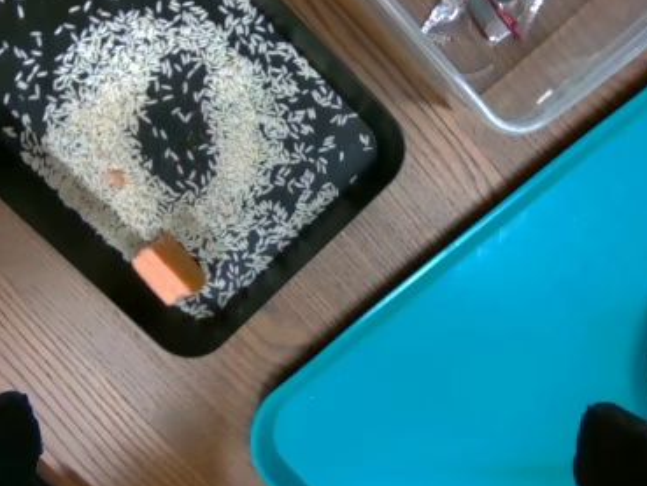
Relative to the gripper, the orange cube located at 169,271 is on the left.
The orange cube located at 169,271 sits 13 in from the camera.
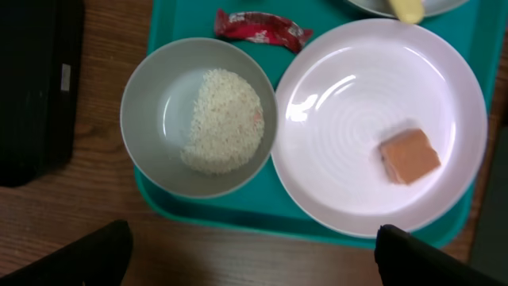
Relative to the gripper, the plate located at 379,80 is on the right.
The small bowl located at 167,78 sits 9 in from the camera.
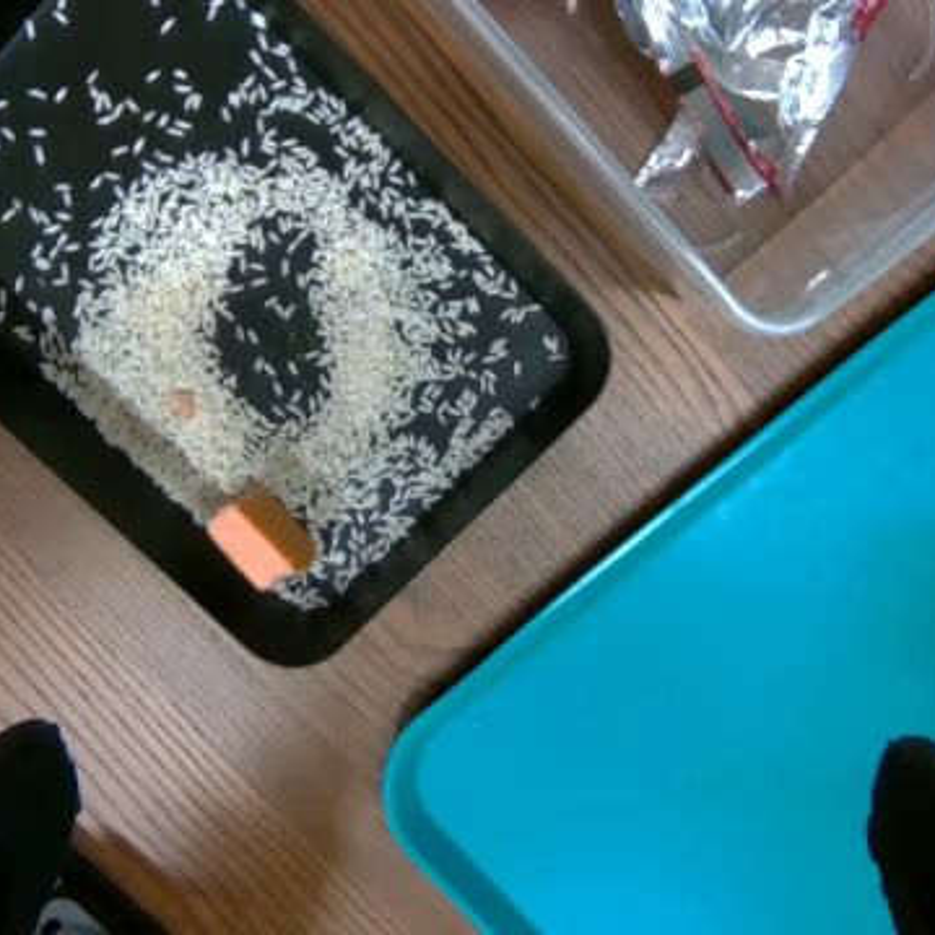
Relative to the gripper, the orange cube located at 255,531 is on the left.
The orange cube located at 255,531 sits 13 in from the camera.
